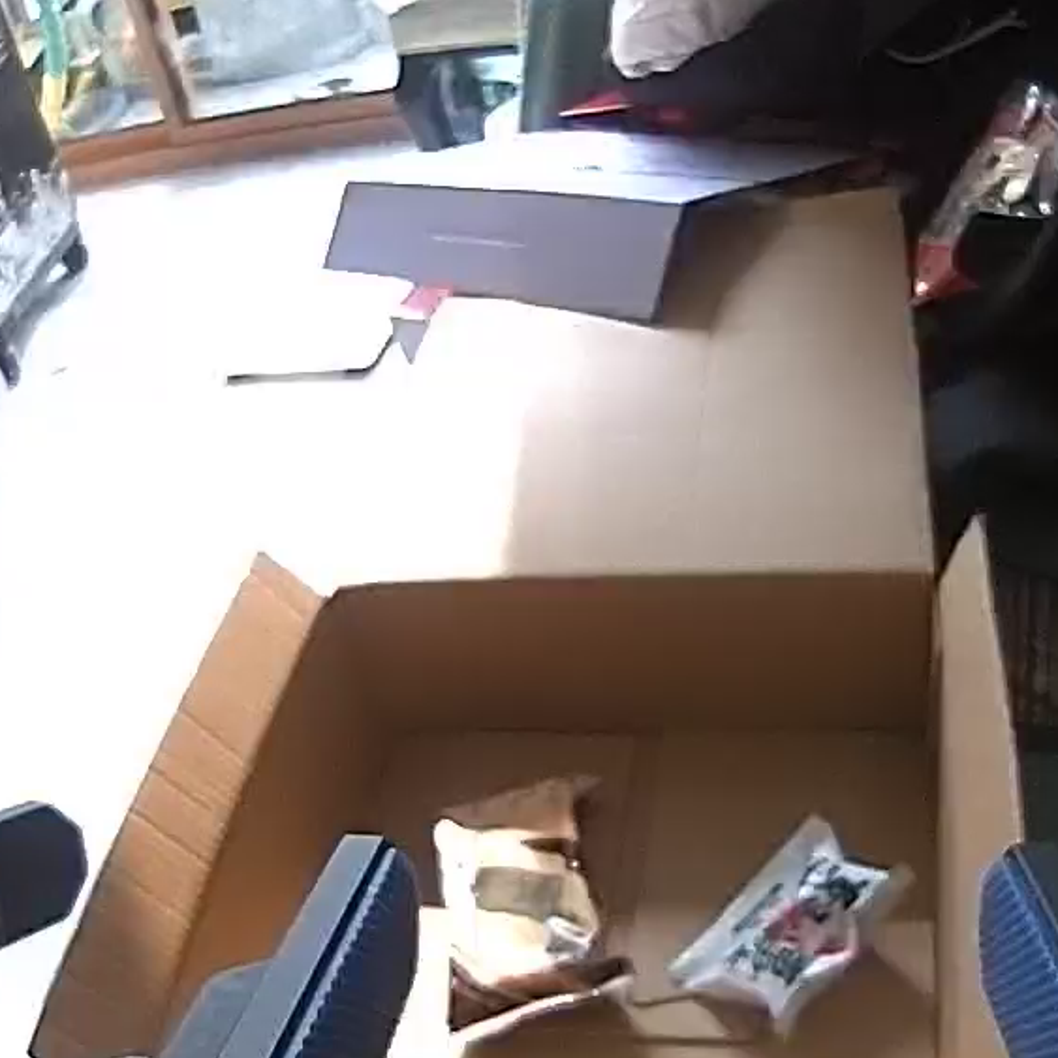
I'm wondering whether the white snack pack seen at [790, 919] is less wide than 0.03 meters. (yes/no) no
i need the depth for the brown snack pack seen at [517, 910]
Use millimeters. 387 millimeters
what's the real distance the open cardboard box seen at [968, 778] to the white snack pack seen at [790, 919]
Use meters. 0.083 meters
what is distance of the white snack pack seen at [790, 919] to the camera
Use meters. 0.363 meters
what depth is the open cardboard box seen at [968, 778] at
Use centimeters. 32.1 centimeters
